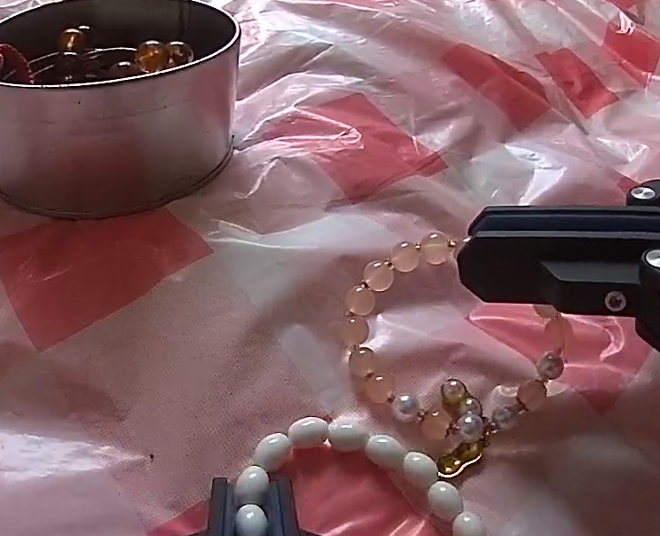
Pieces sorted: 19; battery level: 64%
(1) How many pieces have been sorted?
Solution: 19 pieces
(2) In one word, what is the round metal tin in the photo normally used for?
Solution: Storage
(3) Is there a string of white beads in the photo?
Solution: Yes, a string of white beads is in view.
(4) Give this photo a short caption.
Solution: Beaded jewellery on a checked plastic cover
(5) Is the gap between the camera and point (106, 469) smaller than 10 inches?
Solution: Yep.
(6) From the camera's point of view, is point (428, 447) or point (424, 358) farther away?
Solution: point (424, 358)
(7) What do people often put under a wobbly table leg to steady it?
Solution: A folded piece of paper
